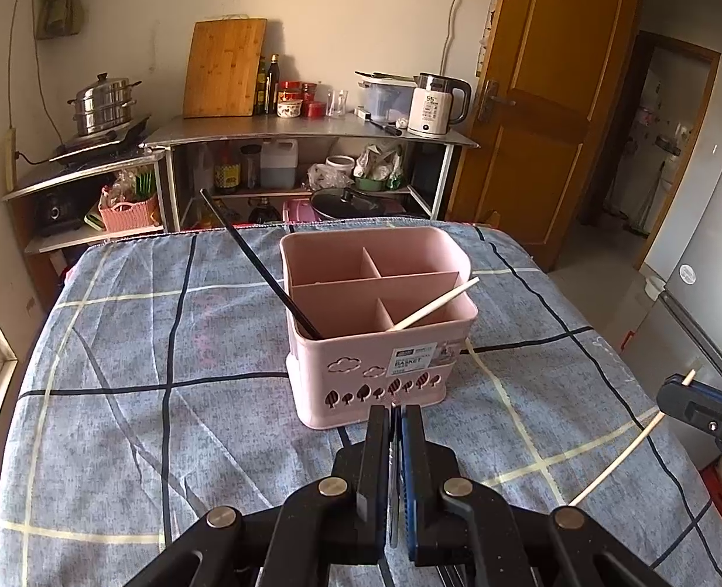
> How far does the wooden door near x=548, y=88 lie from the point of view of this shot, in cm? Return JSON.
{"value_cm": 124.4}
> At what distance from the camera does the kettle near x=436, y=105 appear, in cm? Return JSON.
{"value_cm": 114.6}
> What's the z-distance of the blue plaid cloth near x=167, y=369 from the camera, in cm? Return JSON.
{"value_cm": 33.3}
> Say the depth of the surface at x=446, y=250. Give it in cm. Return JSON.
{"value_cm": 32.3}
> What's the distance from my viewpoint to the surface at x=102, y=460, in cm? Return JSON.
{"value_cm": 24.0}
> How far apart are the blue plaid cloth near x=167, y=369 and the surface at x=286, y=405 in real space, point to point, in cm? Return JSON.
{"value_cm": 13.6}
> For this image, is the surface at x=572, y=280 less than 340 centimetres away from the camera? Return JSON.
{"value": true}
